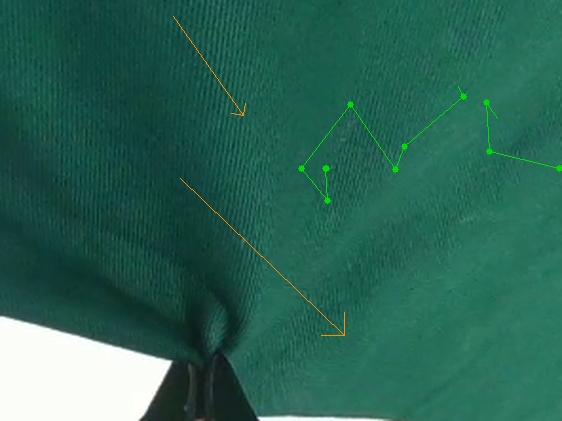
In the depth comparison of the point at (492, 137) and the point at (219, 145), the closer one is the point at (219, 145).
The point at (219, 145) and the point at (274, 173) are 13 mm apart.
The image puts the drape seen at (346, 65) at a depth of 141 mm.
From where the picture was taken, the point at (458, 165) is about 164 mm away.
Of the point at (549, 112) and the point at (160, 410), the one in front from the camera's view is the point at (160, 410).
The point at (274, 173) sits 147 mm from the camera.
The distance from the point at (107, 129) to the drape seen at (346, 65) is 46 mm.
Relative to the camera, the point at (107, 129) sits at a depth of 134 mm.
